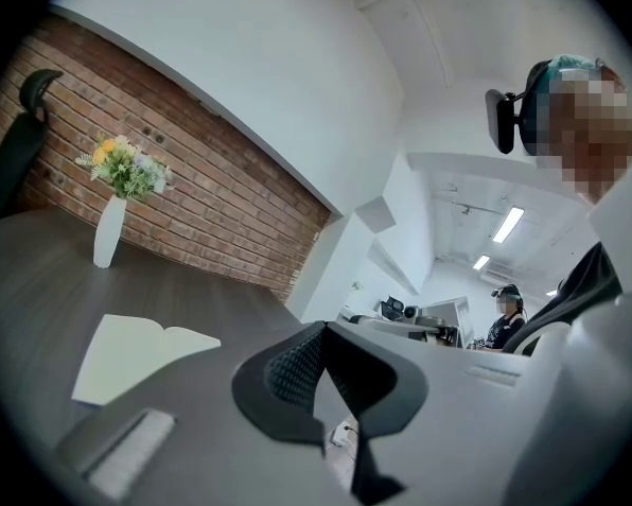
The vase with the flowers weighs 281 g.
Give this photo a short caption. Open book and flowers in an office
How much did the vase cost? Can't tell from the photo.
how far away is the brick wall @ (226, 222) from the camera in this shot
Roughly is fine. About 0.7 m
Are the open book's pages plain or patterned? The pages look plain, with no clear pattern.
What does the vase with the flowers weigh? The vase with the flowers weighs 281 g.
